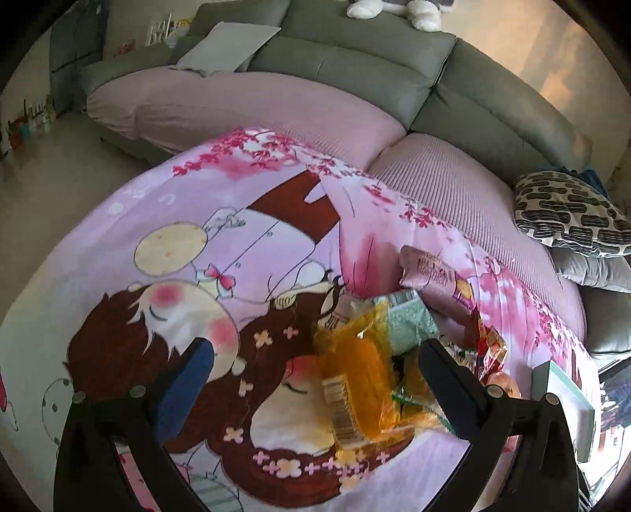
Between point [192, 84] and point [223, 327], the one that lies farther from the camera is point [192, 84].
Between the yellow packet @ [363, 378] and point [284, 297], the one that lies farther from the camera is point [284, 297].
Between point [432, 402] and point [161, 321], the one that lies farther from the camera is point [161, 321].
